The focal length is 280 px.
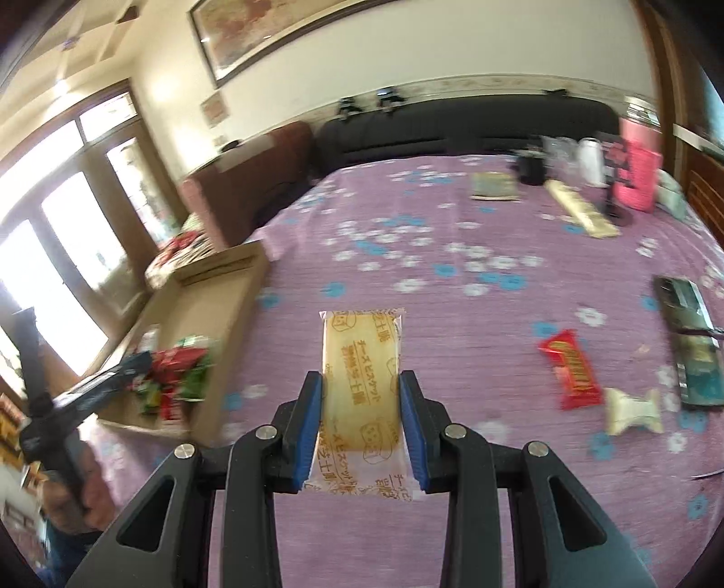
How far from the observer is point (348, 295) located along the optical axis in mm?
304

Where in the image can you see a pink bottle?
(638,181)

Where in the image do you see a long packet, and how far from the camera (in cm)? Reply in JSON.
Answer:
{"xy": [579, 213], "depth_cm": 27.2}

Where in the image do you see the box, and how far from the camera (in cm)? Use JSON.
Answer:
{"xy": [213, 294], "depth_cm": 38.2}

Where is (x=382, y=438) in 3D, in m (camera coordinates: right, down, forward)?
(0.009, 0.054, 0.106)

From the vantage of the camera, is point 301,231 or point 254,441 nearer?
point 254,441

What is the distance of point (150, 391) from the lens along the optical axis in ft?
0.74

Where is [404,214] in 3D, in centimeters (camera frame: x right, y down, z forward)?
(6.6, -14.0, 40.5)

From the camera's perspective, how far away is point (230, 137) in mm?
1947

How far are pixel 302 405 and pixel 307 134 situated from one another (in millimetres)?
1961

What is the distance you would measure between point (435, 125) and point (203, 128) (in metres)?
2.18

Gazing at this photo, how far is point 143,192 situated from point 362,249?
3293mm

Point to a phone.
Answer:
(688, 330)

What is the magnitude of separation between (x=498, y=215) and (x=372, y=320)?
1.002ft

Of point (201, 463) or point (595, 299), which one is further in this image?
point (595, 299)

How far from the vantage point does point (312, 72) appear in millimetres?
1338

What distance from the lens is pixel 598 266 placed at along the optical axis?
21.8cm

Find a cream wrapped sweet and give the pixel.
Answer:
(634,410)

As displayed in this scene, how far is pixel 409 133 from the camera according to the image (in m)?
1.23

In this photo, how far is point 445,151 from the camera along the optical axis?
1201 millimetres

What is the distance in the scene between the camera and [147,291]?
7.820ft

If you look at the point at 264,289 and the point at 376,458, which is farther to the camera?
the point at 264,289

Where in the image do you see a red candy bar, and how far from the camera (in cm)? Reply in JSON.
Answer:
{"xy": [573, 369], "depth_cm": 14.9}
